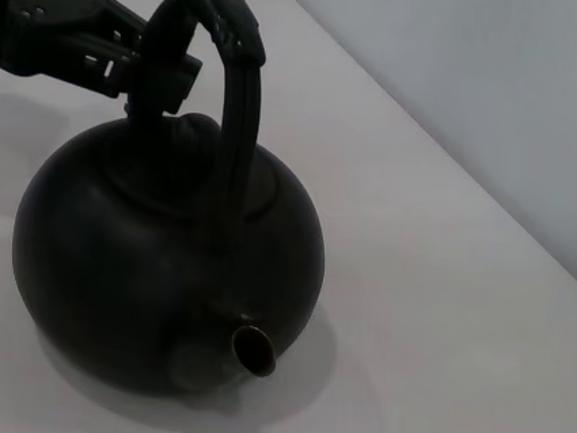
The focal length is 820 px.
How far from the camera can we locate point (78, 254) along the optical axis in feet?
1.003

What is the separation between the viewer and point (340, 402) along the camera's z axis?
36.0 centimetres

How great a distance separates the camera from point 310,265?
0.334m

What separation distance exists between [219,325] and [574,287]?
269 mm

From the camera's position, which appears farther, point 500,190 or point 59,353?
point 500,190

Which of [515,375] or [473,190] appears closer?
[515,375]

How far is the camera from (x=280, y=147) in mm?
525

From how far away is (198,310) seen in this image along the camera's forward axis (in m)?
0.294

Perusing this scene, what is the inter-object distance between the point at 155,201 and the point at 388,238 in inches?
7.90

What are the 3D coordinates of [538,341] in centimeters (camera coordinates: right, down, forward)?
(12.7, 6.4, 43.0)

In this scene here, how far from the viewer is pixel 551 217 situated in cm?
50.2

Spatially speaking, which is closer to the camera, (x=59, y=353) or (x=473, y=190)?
(x=59, y=353)

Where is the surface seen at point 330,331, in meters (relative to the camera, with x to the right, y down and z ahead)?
(0.020, 0.055, 0.395)

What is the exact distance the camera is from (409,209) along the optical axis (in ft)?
1.646

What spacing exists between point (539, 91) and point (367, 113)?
0.133 meters

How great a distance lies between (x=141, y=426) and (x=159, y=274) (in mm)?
68

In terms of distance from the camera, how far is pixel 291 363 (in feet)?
1.218

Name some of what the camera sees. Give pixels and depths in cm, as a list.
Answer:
- teapot (136, 278): 29.7 cm
